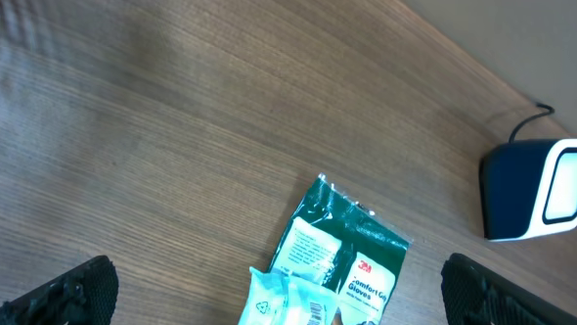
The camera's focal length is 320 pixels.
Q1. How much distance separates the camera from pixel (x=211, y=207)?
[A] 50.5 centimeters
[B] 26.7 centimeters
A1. B

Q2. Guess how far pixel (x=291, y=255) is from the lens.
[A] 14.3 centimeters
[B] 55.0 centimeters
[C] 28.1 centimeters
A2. C

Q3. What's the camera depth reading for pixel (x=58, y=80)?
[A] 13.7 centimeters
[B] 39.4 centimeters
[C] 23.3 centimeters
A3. C

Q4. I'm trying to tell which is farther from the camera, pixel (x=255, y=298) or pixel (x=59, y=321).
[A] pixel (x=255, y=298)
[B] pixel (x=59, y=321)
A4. A

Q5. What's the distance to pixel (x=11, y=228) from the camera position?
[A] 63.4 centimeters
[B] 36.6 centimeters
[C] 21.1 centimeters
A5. C

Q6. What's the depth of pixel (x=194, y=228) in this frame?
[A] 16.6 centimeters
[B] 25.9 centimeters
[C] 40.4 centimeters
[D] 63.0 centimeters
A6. B

